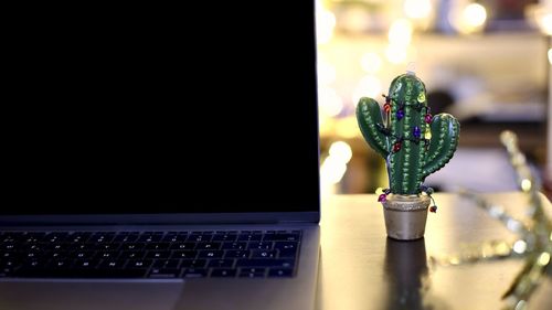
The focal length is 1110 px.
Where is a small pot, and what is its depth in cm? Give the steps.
Location: (405, 216)
Edges: (399, 239), (412, 195)
Size in pixels = √((412 - 399)² + (239 - 195)²) = 46 px
Real size ≈ 3.9 cm
Depth = focal length · real size / size in pixels = 1110 · 3.9 / 46 = 94.1 cm
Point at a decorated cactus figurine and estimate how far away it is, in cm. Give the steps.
Location: (407, 151)
Edges: (403, 74), (412, 237)
Size in pixels = √((412 - 403)² + (237 - 74)²) = 163 px
Real size ≈ 13.6 cm
Depth = focal length · real size / size in pixels = 1110 · 13.6 / 163 = 92.6 cm
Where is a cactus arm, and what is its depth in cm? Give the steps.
Location: (442, 142)
Edges: (423, 179), (450, 115)
Size in pixels = √((450 - 423)² + (179 - 115)²) = 69 px
Real size ≈ 5.8 cm
Depth = focal length · real size / size in pixels = 1110 · 5.8 / 69 = 93.3 cm
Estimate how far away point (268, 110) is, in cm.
98.4
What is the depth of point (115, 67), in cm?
99.9
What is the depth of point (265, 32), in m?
0.979
